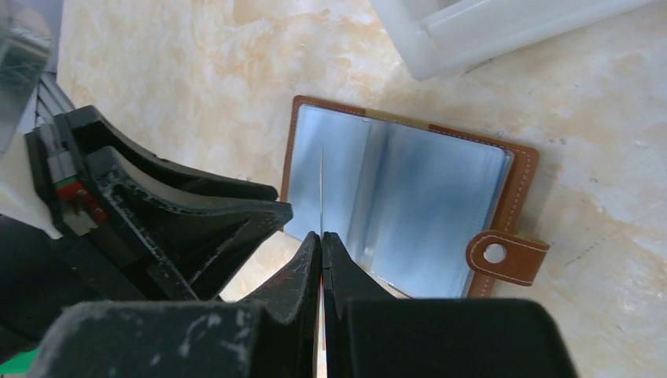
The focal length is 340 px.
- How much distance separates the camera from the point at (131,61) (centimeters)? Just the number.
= 37
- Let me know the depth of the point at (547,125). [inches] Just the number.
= 6
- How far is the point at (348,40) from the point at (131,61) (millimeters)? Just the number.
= 277
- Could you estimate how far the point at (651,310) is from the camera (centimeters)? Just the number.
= 15
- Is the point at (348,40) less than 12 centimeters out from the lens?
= no
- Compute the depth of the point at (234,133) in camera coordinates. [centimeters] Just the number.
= 29
